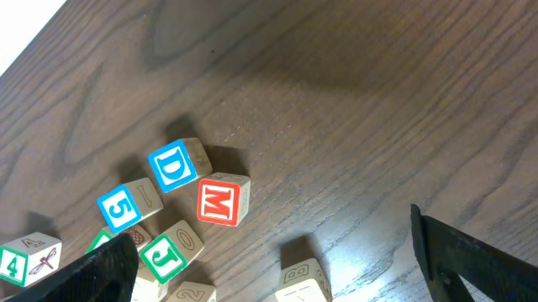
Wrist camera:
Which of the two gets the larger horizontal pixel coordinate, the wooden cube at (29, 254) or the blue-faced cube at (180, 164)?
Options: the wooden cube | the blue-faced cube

the blue-faced cube

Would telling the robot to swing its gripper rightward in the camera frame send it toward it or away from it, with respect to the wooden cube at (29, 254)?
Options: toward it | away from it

away from it

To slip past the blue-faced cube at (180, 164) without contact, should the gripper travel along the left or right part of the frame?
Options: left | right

right

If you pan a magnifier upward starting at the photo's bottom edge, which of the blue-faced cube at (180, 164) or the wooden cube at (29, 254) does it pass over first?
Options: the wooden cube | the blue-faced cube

the wooden cube

